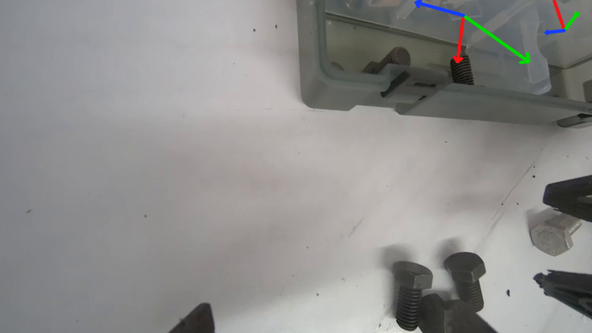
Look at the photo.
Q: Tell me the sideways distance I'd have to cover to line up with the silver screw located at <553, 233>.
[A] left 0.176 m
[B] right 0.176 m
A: B
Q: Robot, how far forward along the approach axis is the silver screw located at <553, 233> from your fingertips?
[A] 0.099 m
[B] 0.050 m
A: A
